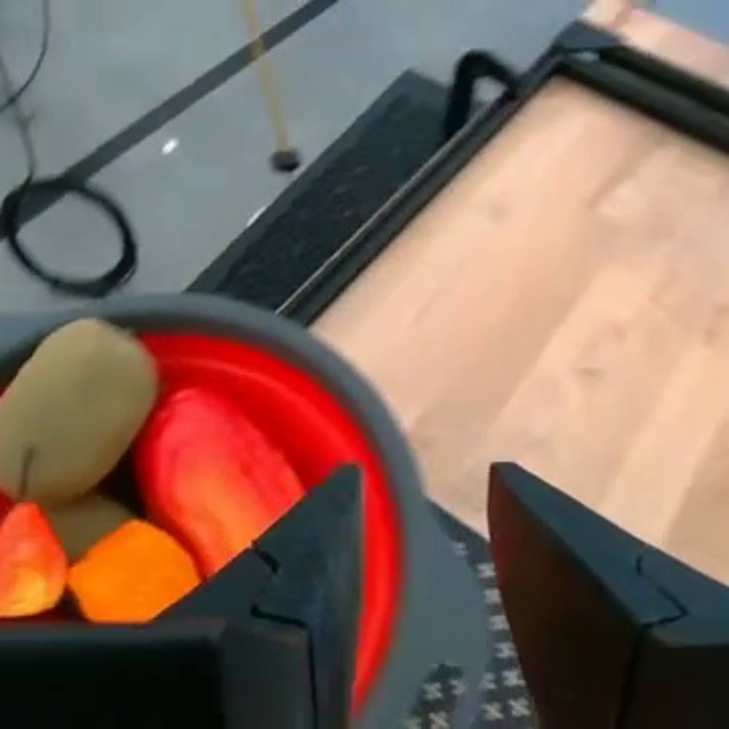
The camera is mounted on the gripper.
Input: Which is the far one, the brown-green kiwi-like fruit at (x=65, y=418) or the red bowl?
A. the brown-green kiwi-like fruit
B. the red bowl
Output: B
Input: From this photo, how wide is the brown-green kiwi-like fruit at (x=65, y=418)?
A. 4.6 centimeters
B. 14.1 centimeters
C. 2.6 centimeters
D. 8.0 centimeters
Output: A
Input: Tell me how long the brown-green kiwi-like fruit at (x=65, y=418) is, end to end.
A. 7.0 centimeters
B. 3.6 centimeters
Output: A
